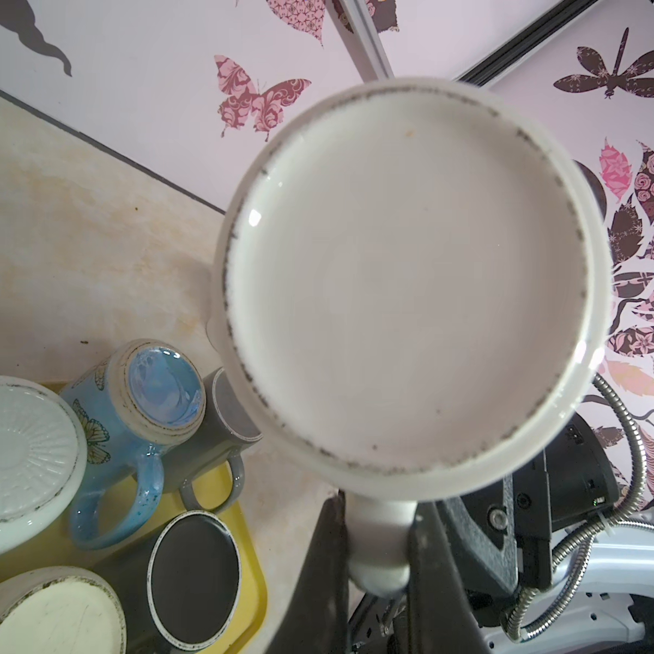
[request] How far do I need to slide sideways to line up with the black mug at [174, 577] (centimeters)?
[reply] 13.0 centimeters to the left
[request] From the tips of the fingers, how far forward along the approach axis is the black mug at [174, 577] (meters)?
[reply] 0.084 meters
